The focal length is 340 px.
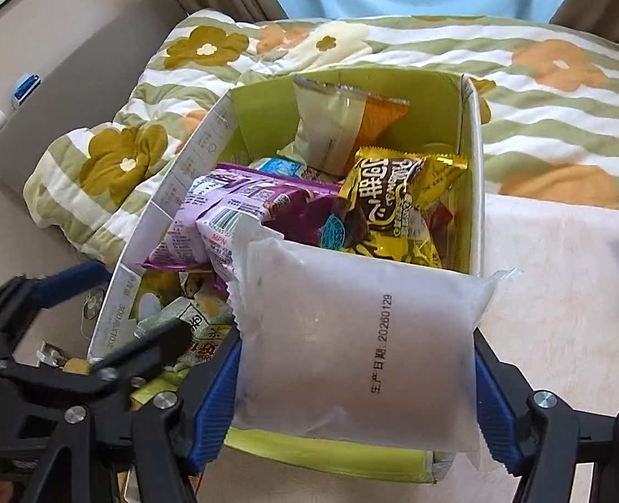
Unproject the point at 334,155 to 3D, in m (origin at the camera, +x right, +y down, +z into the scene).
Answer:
(0.022, -0.088, 0.302)

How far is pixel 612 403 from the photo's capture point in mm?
170

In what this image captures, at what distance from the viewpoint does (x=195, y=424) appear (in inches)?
3.02

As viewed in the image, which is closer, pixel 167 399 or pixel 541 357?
pixel 167 399

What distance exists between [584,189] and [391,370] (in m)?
0.596

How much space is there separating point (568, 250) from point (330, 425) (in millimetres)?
286

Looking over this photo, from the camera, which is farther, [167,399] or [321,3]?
[321,3]

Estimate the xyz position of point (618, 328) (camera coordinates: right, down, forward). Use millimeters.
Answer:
(269, 72, 197)

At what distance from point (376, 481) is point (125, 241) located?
763 mm

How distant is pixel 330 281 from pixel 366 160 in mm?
131

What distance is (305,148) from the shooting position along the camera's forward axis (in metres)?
0.309

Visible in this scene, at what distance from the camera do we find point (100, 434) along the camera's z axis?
7.2 cm

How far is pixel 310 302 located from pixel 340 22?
1.147 meters

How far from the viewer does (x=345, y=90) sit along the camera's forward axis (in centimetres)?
26.7

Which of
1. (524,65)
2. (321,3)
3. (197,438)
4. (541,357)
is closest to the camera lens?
(197,438)

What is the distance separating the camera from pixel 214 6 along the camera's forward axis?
115.9 centimetres

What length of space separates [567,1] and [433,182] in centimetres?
122.3

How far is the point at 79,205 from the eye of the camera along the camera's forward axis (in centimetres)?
73.7

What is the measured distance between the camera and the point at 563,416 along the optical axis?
0.061m

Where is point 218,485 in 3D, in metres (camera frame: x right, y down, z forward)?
(-0.093, 0.217, 0.251)

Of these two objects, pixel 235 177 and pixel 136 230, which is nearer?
pixel 235 177

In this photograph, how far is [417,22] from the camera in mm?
858

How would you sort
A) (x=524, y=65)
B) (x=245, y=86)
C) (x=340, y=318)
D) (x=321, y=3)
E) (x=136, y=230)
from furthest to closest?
(x=321, y=3) > (x=524, y=65) > (x=245, y=86) > (x=136, y=230) > (x=340, y=318)
